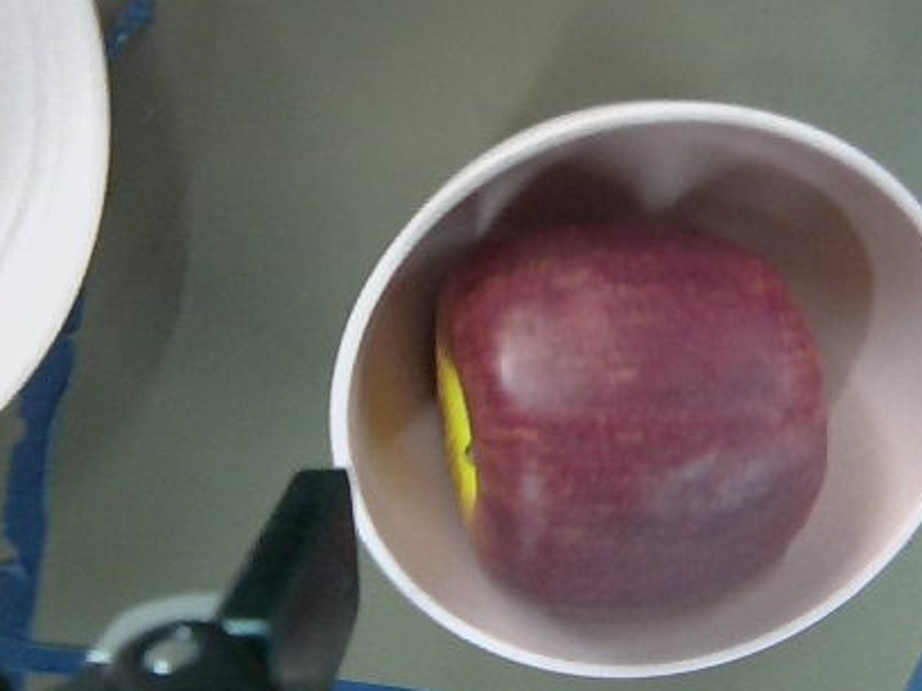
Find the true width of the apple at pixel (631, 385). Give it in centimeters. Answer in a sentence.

The span of the apple at pixel (631, 385) from edge to edge is 6.9 cm.

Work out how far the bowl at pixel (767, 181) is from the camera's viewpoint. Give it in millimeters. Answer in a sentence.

The bowl at pixel (767, 181) sits 212 mm from the camera.

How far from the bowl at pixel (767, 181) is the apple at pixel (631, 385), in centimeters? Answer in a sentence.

The segment joining the apple at pixel (631, 385) and the bowl at pixel (767, 181) has a length of 5.7 cm.

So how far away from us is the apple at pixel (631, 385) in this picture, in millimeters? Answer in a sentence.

The range from the camera to the apple at pixel (631, 385) is 179 mm.

